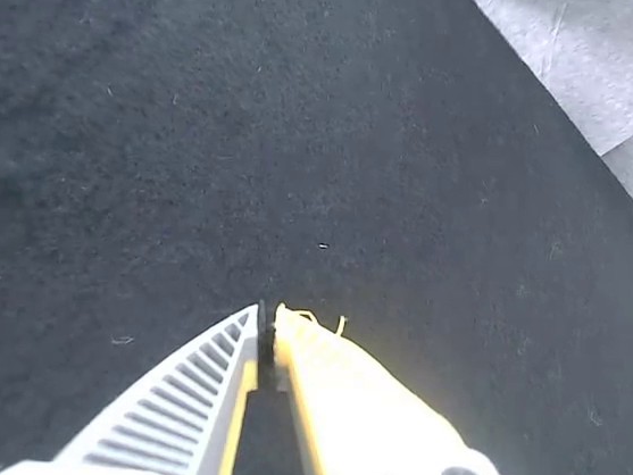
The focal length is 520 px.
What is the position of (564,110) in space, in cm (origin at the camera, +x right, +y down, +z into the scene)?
(18.5, -9.5, 39.2)

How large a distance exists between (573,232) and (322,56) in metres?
0.205

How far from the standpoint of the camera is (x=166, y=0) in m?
0.200

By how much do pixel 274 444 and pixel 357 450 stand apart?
10.9 centimetres

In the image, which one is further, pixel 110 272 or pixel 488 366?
pixel 488 366

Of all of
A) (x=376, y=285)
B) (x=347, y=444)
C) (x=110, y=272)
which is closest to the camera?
(x=347, y=444)

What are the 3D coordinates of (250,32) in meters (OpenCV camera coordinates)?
(-0.029, -0.089, 0.222)

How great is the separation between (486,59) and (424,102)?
0.078 meters

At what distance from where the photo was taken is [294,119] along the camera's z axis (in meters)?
0.225

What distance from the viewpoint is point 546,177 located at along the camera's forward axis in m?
0.336

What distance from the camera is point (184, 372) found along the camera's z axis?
4.36 inches

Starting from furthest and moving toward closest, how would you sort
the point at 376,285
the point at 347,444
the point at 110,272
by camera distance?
the point at 376,285 → the point at 110,272 → the point at 347,444

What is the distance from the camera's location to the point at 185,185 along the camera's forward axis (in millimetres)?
187

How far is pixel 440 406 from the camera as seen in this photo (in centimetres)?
23.7

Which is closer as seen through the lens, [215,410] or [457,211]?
[215,410]

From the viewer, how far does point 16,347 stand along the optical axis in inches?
5.72

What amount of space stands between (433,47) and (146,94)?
18.1cm

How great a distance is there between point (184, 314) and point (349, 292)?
7.4 centimetres

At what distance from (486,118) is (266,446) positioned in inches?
8.96

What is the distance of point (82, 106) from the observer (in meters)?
0.171

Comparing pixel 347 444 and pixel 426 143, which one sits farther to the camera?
pixel 426 143

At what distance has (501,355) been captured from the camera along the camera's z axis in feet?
0.885

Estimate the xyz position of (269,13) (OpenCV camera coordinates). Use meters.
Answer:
(-0.021, -0.101, 0.230)
